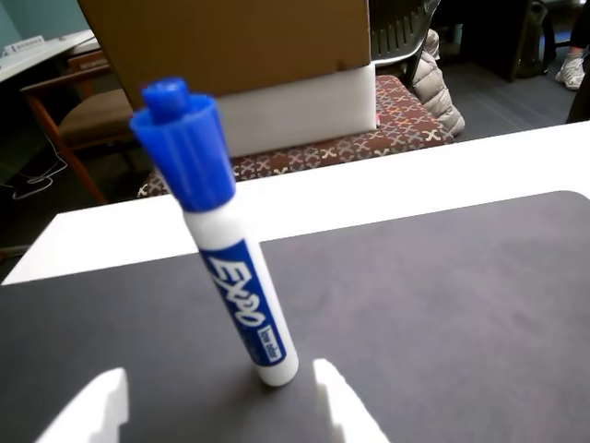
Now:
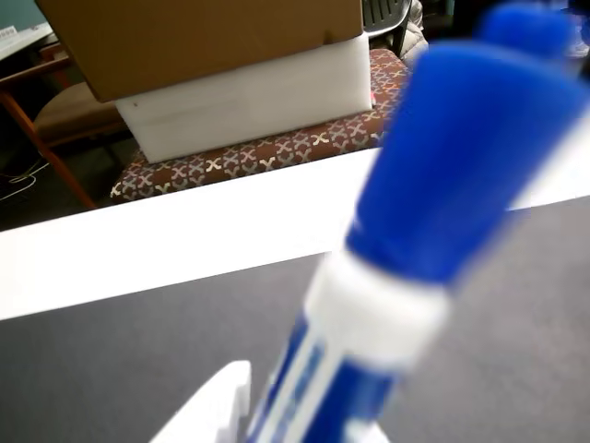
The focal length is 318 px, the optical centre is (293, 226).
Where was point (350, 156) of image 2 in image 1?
[354, 163]
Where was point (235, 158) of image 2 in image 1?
[251, 166]
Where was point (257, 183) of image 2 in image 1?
[280, 180]
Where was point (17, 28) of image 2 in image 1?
[45, 37]
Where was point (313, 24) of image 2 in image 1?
[328, 54]
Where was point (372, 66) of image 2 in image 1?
[378, 91]
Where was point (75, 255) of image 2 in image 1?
[137, 227]
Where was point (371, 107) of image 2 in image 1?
[376, 127]
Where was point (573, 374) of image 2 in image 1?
[494, 302]
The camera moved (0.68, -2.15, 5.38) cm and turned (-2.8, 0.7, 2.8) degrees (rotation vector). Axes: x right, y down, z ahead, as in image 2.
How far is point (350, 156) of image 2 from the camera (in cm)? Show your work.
In image 1: (354, 163)
Lens distortion: small
Without the rotation = (354, 163) rotated by (2.8, -0.7, -2.8) degrees = (347, 144)
Disparity in y = 144 - 156 = -12 px
Pixels from centre = 144 - 226 = -82 px
Depth = (focal length * move down - pixels from centre * move ahead) / disparity = (318 * (-2.15) - (-82) * 5.38) / (-12) = (-683.7 - (-441.16)) / (-12) = -242.54 / (-12) = 20.2 cm
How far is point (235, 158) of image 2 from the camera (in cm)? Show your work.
In image 1: (251, 166)
Lens distortion: small
Without the rotation = (251, 166) rotated by (2.8, -0.7, -2.8) degrees = (243, 152)
Disparity in x = 243 - 235 = 8 px, too small to triangulate
Estimated depth ~ 52.7 cm
